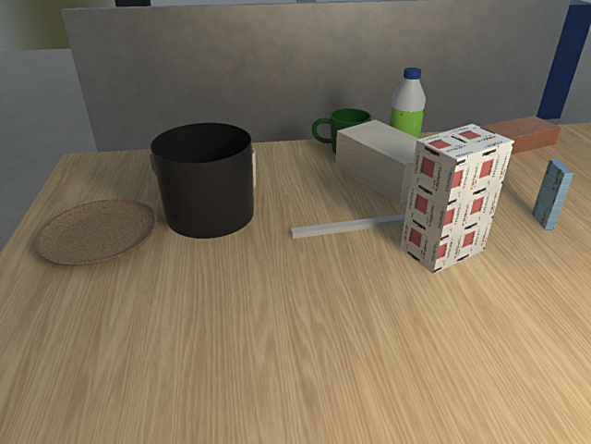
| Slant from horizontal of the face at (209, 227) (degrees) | 87 |
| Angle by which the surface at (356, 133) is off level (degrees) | 0 |
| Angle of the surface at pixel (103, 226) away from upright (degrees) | 90 |
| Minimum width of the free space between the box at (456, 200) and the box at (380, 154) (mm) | 90 |
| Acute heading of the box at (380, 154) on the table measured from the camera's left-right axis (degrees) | 55 |
